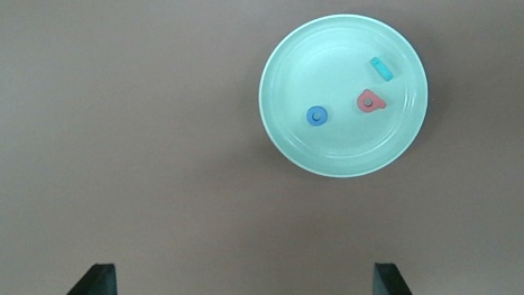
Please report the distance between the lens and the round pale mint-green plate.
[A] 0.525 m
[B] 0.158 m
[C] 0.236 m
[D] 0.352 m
[A]
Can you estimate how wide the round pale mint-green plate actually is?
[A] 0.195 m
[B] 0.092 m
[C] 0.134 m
[A]
